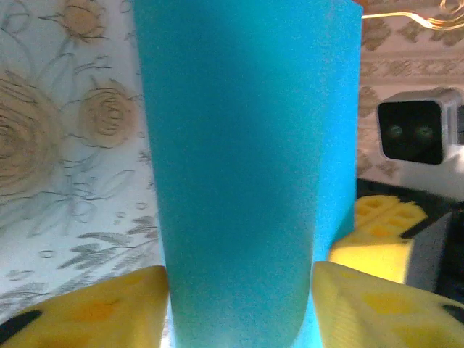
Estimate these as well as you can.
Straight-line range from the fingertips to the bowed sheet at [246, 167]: 4.0 centimeters.
